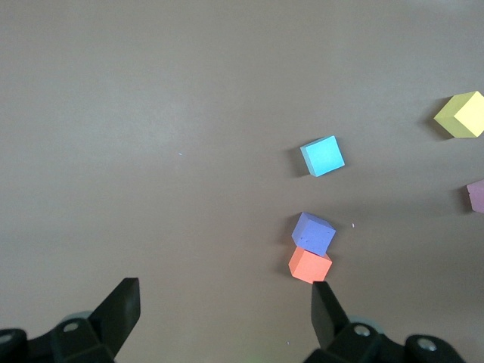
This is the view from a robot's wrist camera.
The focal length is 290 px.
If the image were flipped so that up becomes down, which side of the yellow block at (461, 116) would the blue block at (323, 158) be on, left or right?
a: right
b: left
b: left
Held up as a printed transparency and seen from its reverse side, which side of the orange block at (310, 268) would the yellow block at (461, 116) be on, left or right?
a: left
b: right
a: left
